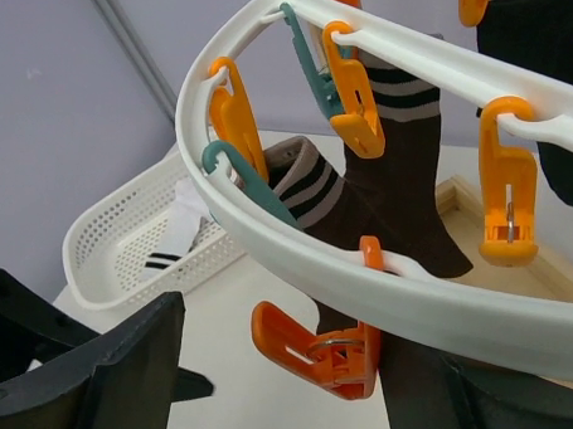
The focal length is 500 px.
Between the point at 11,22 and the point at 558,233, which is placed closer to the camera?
the point at 558,233

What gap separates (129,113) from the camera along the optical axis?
3.250ft

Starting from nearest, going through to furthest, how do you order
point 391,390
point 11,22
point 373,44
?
point 391,390
point 373,44
point 11,22

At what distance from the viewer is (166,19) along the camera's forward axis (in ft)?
2.869

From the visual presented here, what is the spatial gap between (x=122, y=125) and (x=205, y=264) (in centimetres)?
41.3

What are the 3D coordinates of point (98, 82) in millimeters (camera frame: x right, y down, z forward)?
(-348, -244, 921)

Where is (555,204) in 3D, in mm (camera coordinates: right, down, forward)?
(353, -13, 646)

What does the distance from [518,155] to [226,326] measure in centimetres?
59.9

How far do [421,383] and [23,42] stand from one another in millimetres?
884

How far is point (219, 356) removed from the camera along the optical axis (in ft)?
2.183

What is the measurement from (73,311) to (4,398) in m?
0.825

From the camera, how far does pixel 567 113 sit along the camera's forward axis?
11.7cm

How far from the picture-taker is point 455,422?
3.05 inches

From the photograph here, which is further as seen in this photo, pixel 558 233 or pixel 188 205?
pixel 188 205

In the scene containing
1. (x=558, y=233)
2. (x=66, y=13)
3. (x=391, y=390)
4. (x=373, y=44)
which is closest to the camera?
(x=391, y=390)

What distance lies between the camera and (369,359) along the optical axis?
132 mm

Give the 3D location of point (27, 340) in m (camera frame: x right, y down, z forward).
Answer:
(-0.126, 0.061, 0.234)

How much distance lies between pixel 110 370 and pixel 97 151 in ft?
3.049

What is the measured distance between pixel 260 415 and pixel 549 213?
453mm

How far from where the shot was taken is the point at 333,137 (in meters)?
0.889

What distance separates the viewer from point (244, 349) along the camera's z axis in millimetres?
660

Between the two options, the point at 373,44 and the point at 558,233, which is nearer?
the point at 373,44

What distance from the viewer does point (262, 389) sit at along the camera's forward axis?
61.2cm
